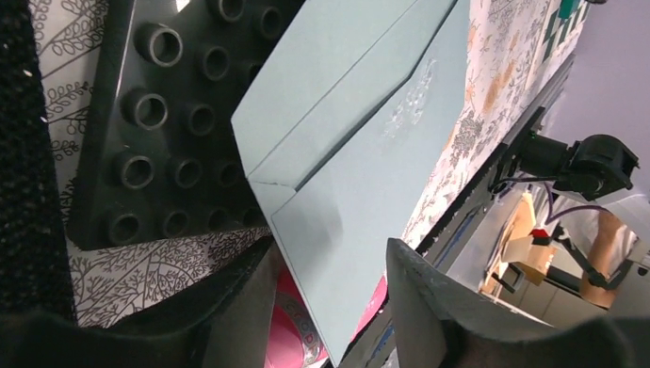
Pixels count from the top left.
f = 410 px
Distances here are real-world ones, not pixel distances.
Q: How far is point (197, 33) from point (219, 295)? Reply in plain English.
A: Point (219, 295) lies at a distance from point (197, 33) of about 6.6cm.
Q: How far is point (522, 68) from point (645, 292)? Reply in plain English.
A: Point (645, 292) lies at a distance from point (522, 68) of about 112.1cm.
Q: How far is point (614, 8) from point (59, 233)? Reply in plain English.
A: Point (59, 233) lies at a distance from point (614, 8) of about 92.5cm.
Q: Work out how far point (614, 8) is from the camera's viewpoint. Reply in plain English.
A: The distance from the camera to point (614, 8) comes out to 72.1cm.
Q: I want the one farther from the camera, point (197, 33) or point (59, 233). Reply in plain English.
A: Comparing how far point (197, 33) and point (59, 233) are from the camera, the farther is point (197, 33).
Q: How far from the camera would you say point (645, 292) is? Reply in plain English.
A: In this image, the depth of point (645, 292) is roughly 117.0cm.
